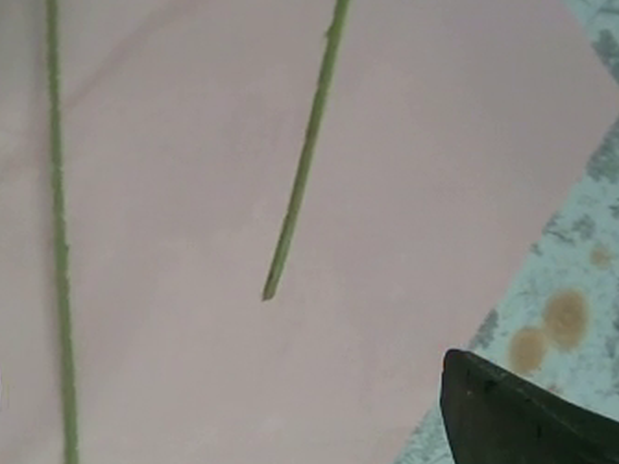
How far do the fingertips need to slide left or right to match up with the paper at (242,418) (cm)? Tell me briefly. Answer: Around 1.5 centimetres to the right.
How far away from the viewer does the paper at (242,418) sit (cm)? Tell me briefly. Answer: The paper at (242,418) sits about 37.0 centimetres away.
